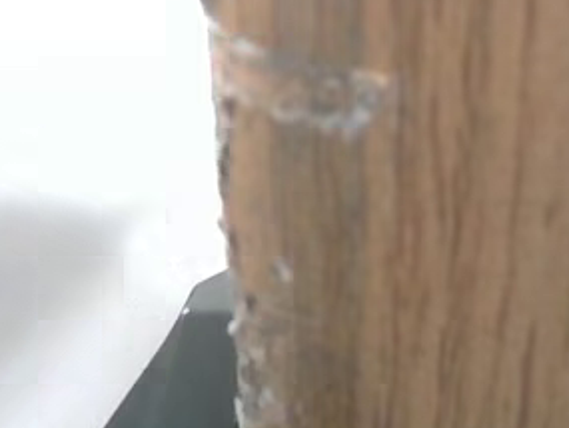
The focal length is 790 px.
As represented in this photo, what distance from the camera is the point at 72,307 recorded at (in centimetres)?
16.0

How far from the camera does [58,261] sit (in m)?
0.16

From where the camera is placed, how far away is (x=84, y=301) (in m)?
0.16

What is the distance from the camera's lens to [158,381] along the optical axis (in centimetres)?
7.1

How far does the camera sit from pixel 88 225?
0.17 meters
